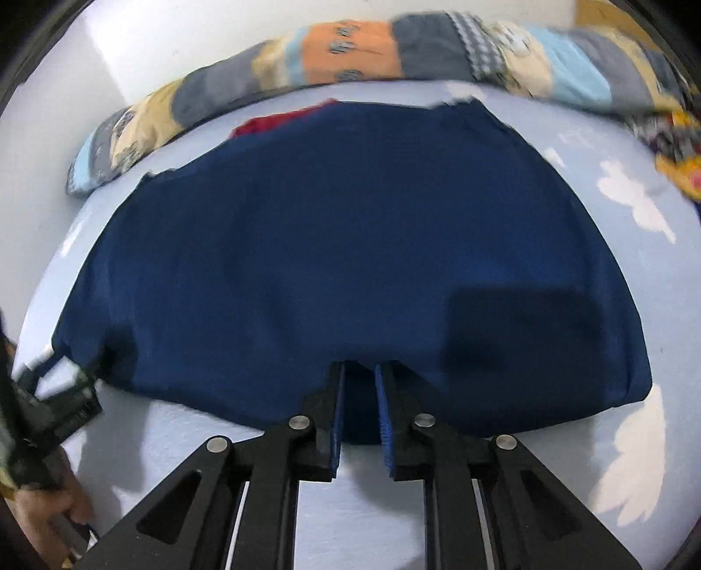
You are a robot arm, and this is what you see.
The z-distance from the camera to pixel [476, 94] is 0.297 m.
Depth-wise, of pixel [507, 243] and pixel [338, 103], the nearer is pixel [507, 243].
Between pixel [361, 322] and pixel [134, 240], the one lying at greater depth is pixel [134, 240].
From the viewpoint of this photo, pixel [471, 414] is 0.106 m away.
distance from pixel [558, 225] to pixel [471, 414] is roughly 0.131 m
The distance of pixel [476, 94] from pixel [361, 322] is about 0.416 m.
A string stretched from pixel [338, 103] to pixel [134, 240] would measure 0.264 m.
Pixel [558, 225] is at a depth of 0.134 m.
